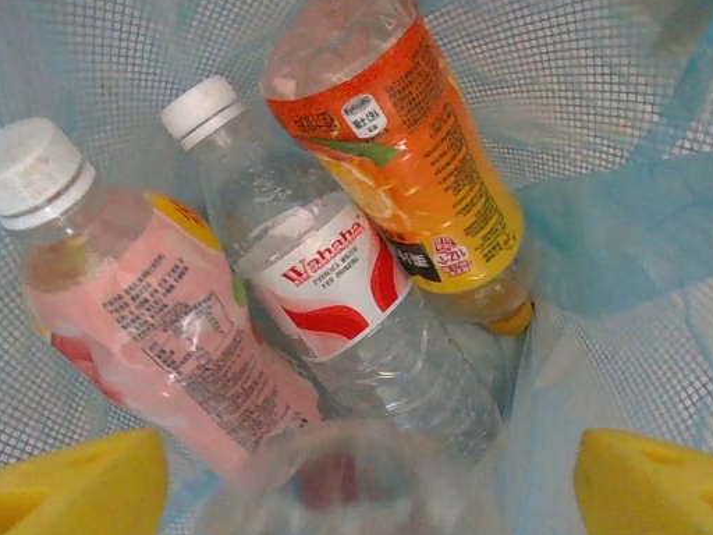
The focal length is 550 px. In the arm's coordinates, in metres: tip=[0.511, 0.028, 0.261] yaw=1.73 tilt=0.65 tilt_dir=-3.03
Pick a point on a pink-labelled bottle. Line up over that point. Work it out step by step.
Pink-labelled bottle: pixel (131, 290)
Going straight down, the gripper lands at: (356, 397)
Error right in the image ≈ -0.072 m
Error up in the image ≈ 0.039 m
Image right, in the arm's axes = (cos(yaw), sin(yaw)) = (cos(1.73), sin(1.73)) = (-0.159, 0.987)
Image up, in the arm's axes = (-sin(yaw), cos(yaw)) = (-0.987, -0.159)
Move = error right × image right + error up × image up = -0.072 × (-0.159, 0.987) + 0.039 × (-0.987, -0.159) = (-0.027, -0.077) m
Goal = tip + move = (0.511, 0.028) + (-0.027, -0.077) = (0.484, -0.049) m
Distance to move = √((-0.027)² + (-0.077)²) = 0.082 m
Lined up before the move (within 0.02 m)? 0.082 ≥ 0.02, so no
